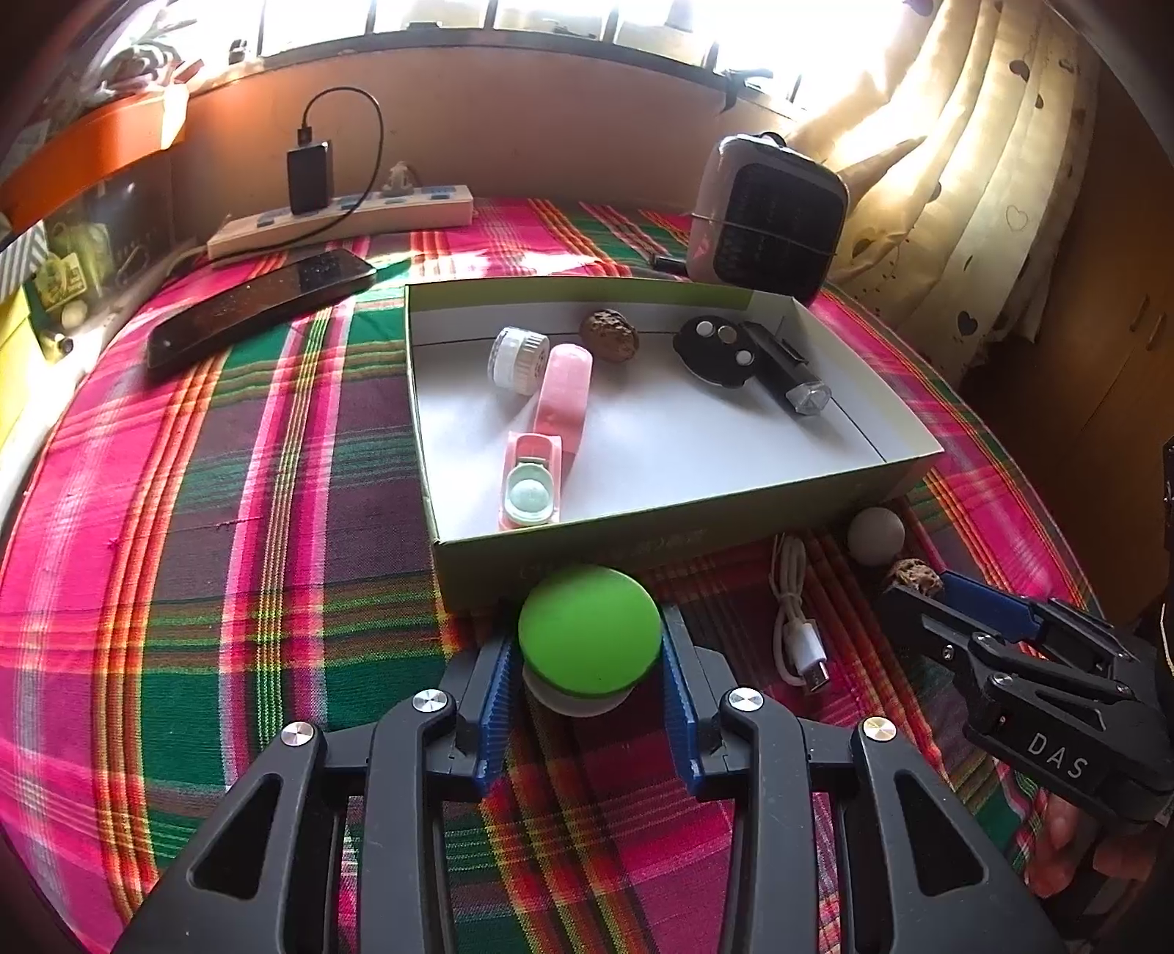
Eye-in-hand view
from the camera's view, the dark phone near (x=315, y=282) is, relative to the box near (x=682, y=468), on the left.
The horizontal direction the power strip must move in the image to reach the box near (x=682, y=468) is right.
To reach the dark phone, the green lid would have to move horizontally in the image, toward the left.
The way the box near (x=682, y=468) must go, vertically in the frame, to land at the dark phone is up.
